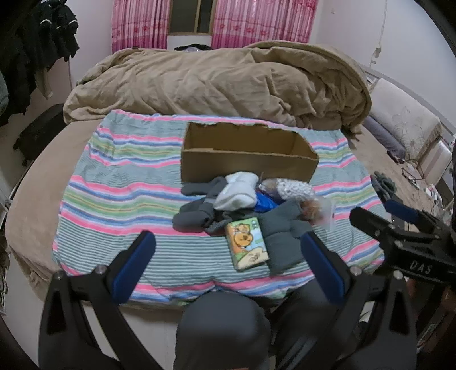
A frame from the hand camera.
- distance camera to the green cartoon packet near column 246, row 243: 0.219 m
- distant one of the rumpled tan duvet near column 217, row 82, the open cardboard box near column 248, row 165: the rumpled tan duvet
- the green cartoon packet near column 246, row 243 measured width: 0.048 m
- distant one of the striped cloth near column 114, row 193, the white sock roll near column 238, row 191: the striped cloth
